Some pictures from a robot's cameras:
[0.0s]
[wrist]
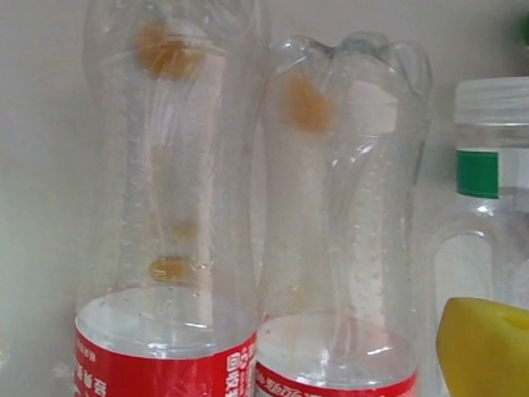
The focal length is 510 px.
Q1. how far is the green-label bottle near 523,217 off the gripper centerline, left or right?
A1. 12.1 cm to the right

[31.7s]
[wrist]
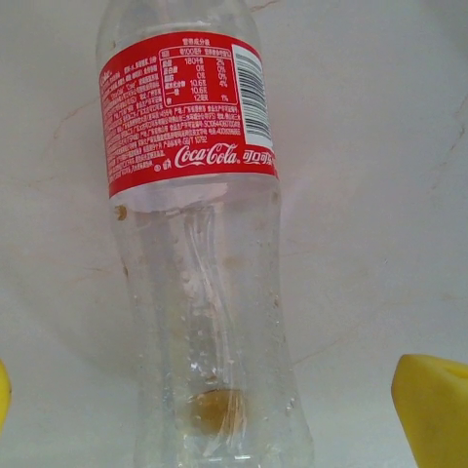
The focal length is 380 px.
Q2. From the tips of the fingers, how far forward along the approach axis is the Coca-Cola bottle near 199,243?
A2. approximately 4.6 cm

